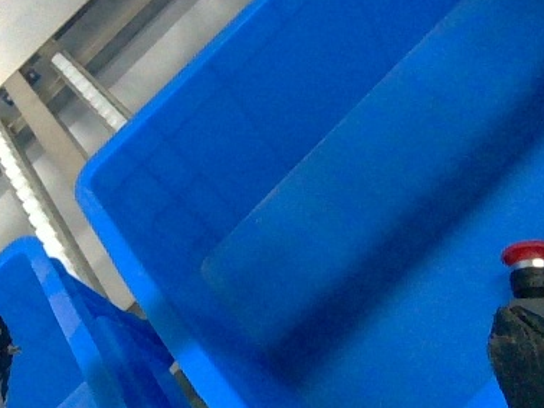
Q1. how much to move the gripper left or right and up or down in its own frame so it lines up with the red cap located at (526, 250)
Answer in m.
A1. The gripper should go 0.193 m right and 0.140 m down.

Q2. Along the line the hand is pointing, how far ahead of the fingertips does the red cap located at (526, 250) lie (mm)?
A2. 221 mm more.

